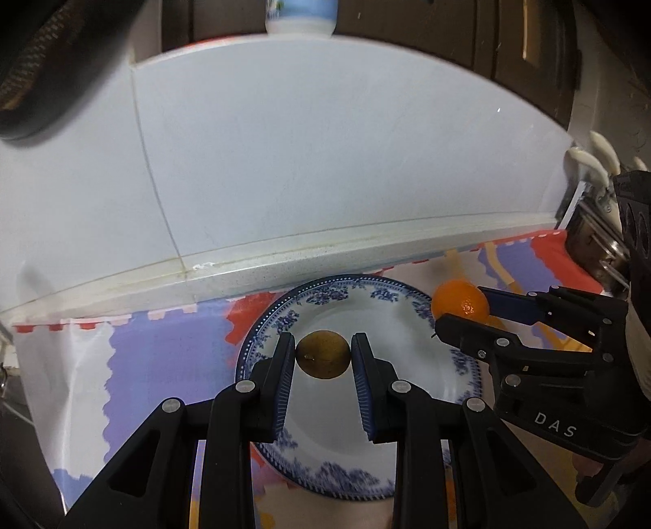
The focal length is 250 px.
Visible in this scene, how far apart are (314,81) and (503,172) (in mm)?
283

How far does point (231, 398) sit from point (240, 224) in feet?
0.59

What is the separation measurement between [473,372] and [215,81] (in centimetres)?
32.2

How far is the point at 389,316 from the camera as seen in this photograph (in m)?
0.25

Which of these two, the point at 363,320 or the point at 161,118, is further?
the point at 363,320

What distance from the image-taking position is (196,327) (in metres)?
0.23

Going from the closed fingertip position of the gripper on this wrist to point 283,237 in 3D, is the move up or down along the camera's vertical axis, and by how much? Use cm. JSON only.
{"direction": "up", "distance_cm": 7.3}

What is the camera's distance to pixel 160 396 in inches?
6.94

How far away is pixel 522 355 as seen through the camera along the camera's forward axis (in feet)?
0.26

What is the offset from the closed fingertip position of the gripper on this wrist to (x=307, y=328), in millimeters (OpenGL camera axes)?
(-14, -15, -105)

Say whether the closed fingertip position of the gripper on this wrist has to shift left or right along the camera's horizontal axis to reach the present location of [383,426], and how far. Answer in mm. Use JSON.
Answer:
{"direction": "right", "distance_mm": 19}

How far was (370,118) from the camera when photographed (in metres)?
0.18

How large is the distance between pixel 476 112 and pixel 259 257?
0.939 feet

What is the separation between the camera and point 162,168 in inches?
6.13

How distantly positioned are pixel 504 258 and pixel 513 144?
0.18 m

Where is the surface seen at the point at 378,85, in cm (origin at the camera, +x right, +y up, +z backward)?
(4.6, 15.7, -15.7)

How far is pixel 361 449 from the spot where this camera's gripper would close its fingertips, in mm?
107

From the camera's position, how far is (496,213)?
1.035 ft

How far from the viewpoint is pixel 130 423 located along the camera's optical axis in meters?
0.15

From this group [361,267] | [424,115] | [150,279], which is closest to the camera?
[424,115]

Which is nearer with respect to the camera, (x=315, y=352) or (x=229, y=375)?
(x=315, y=352)

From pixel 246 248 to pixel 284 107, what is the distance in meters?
0.14

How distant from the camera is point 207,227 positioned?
20.9cm

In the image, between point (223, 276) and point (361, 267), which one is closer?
point (223, 276)

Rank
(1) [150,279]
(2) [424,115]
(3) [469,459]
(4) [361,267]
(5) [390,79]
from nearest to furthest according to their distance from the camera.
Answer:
(3) [469,459] → (5) [390,79] → (2) [424,115] → (1) [150,279] → (4) [361,267]

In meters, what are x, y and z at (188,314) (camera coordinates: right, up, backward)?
(-0.141, -0.040, -0.236)

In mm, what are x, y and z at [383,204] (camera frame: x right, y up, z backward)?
(64, 76, -251)
